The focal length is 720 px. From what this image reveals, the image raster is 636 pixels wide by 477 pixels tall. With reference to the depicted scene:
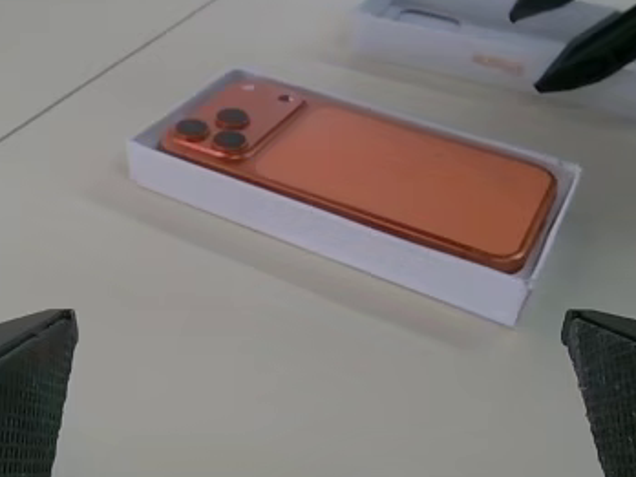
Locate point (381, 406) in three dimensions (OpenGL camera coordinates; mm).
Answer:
(20, -53, -227)

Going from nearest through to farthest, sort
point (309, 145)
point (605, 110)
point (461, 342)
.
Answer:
1. point (461, 342)
2. point (309, 145)
3. point (605, 110)

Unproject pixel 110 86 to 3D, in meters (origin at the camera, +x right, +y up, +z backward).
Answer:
(-0.113, 0.083, -0.387)

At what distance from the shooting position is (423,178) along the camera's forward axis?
299 mm

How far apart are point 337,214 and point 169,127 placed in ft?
0.312

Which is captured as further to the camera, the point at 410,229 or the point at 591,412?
the point at 410,229

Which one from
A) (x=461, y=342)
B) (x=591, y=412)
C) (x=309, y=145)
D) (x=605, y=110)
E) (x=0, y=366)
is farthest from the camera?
(x=605, y=110)

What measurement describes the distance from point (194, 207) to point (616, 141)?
8.44 inches

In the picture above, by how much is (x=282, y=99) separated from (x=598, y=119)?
0.559ft

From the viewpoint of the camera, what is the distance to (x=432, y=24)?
0.494 m

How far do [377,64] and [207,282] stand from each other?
214 millimetres

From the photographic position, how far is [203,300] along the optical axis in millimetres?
260

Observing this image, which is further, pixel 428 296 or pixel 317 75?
pixel 317 75

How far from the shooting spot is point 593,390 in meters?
0.100

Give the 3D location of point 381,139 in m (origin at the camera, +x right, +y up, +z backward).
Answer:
(0.027, 0.043, -0.322)

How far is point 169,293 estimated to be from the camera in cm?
26.2

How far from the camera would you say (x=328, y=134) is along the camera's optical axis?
322mm

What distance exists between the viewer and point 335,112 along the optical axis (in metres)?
0.339

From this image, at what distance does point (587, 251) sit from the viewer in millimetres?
300

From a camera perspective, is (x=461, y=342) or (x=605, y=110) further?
(x=605, y=110)

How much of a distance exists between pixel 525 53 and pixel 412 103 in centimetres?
7.0

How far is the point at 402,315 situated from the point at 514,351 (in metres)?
0.040

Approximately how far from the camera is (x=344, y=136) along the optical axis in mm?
322
